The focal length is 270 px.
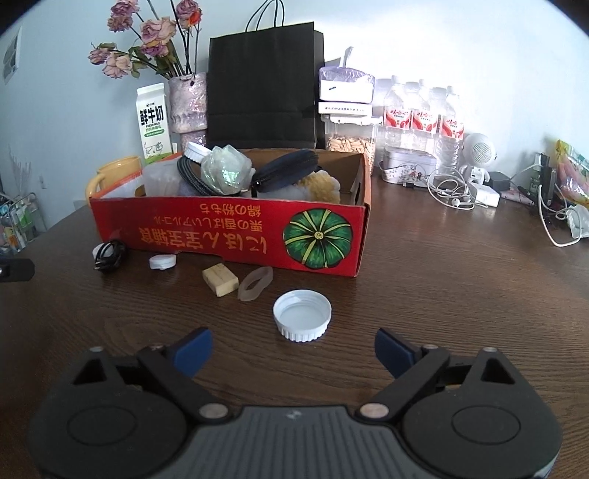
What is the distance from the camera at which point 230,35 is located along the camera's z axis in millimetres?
433

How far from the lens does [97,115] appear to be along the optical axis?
726 mm

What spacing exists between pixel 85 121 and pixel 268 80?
0.87 m

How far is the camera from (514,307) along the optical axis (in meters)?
0.20

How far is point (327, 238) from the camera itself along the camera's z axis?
22.9 cm

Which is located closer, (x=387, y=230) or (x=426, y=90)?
(x=387, y=230)

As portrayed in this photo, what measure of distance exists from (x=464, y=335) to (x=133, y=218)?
0.34m

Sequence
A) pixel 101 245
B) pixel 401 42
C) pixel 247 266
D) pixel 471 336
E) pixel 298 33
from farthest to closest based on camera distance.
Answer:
pixel 401 42
pixel 298 33
pixel 101 245
pixel 247 266
pixel 471 336

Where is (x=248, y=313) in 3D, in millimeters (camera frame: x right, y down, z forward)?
(-37, 38, 213)

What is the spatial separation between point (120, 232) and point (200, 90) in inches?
17.14

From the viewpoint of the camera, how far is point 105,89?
2.158ft

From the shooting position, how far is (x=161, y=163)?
31.8cm

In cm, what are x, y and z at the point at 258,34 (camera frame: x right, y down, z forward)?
(-7.8, -49.0, 42.2)

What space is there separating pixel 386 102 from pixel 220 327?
0.56 meters

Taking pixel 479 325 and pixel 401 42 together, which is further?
pixel 401 42

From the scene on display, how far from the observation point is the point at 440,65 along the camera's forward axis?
42.6 centimetres

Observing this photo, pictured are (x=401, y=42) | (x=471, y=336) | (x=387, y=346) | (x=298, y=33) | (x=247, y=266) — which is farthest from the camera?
(x=401, y=42)

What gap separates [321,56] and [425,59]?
0.783 feet

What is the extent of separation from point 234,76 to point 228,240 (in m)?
0.46

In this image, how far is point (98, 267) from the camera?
251 mm

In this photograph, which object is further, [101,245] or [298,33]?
[298,33]

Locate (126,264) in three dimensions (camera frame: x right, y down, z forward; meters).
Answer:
(-0.192, -0.002, 0.271)

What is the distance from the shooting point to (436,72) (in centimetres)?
43.9
